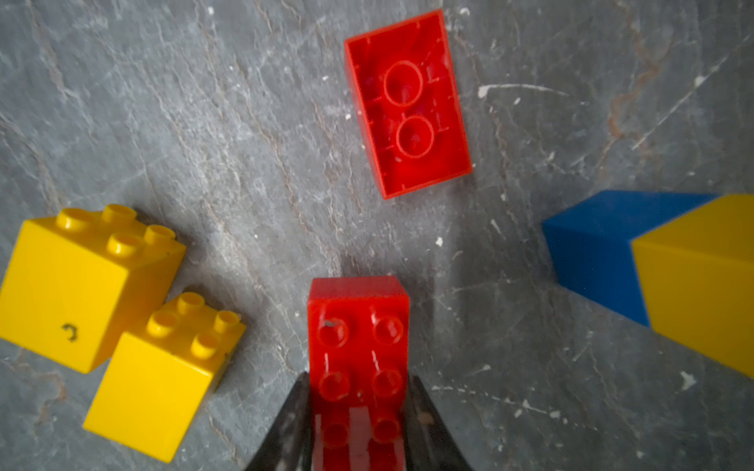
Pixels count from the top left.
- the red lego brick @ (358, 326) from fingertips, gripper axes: left 0.2 cm, up 2.9 cm, back 0.3 cm
